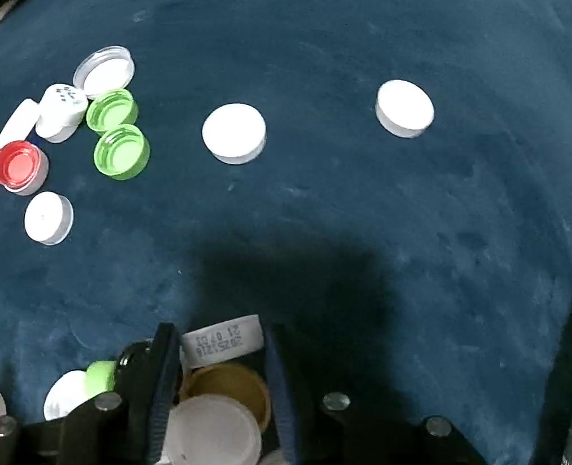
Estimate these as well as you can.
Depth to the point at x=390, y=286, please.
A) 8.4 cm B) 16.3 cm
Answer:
B) 16.3 cm
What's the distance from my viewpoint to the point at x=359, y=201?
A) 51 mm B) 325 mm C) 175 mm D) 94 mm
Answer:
C) 175 mm
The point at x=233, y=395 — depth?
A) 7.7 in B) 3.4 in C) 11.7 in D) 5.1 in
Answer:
D) 5.1 in
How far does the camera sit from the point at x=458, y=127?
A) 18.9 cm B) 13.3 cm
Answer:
A) 18.9 cm
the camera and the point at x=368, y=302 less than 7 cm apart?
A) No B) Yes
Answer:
A) No
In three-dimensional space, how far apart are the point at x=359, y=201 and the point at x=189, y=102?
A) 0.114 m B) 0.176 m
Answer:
A) 0.114 m
